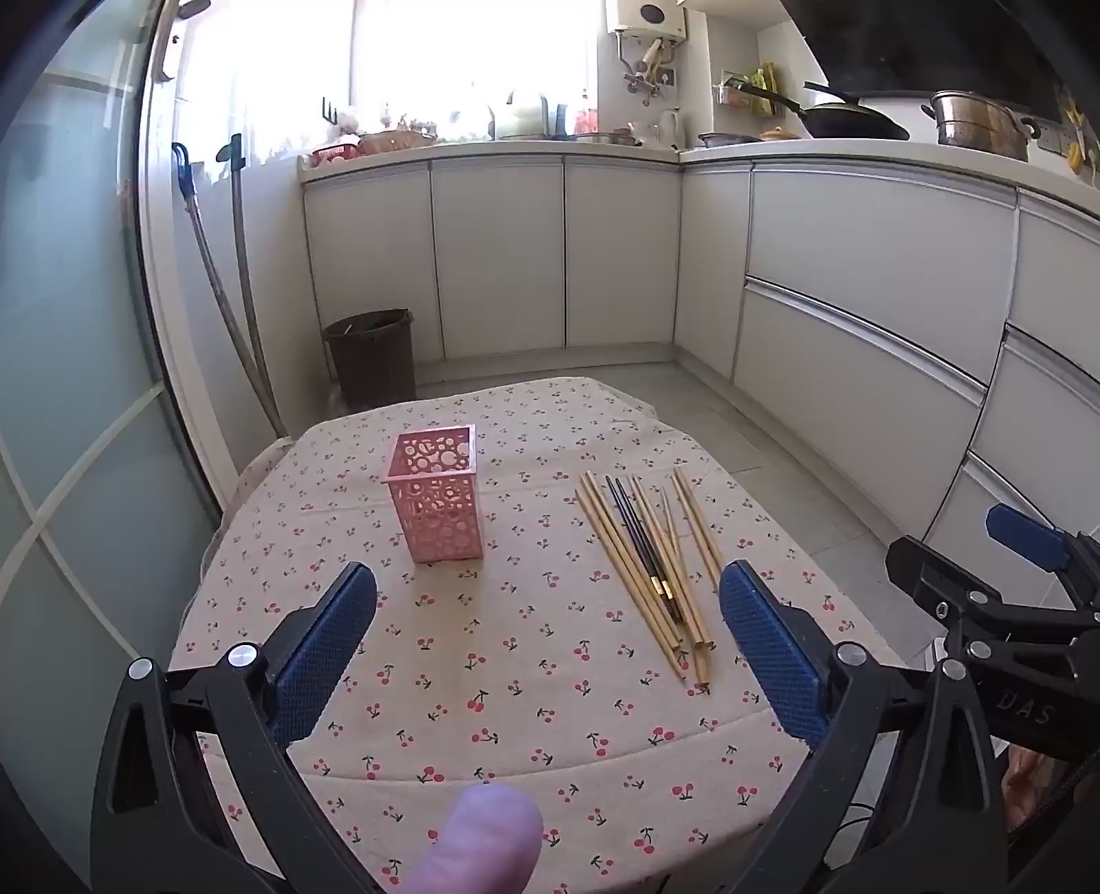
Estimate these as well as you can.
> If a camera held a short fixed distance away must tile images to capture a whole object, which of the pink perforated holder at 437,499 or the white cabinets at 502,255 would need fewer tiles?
The pink perforated holder
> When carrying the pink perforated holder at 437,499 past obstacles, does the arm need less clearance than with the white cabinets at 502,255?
Yes
